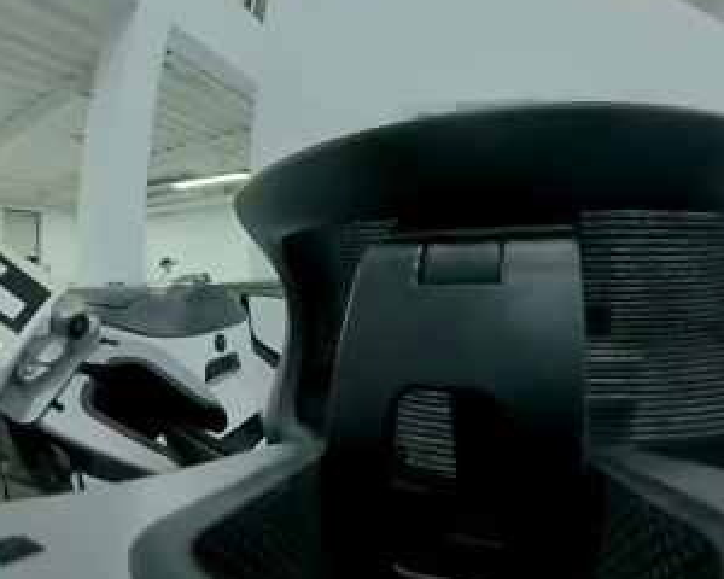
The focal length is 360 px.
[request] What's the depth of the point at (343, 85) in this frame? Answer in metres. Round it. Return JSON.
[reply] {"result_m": 1.99}
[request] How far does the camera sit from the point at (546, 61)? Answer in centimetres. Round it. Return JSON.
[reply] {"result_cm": 150}
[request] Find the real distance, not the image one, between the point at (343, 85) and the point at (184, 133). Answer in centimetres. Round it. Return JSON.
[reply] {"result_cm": 252}
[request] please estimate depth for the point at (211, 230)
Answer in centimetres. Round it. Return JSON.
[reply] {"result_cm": 539}
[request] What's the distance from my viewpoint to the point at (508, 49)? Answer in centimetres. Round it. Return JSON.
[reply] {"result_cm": 157}
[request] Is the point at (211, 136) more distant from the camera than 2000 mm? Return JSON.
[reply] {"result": true}
